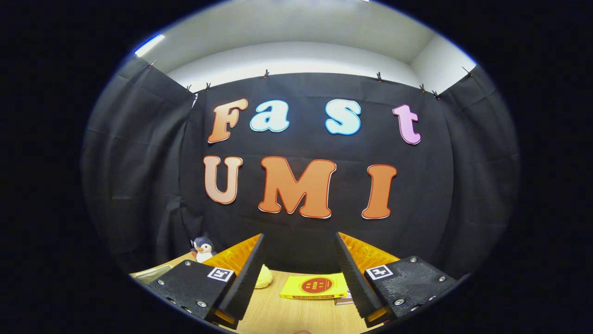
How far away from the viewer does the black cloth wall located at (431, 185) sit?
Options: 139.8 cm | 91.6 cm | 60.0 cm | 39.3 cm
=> 60.0 cm
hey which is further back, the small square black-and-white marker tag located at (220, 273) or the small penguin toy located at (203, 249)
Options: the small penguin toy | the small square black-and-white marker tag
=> the small penguin toy
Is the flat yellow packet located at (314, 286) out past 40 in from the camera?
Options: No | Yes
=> No
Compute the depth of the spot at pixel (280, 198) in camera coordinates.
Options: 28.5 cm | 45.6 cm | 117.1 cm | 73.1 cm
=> 73.1 cm
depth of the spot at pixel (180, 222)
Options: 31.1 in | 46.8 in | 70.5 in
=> 31.1 in
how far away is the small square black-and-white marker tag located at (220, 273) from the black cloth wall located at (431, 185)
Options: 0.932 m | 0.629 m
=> 0.932 m
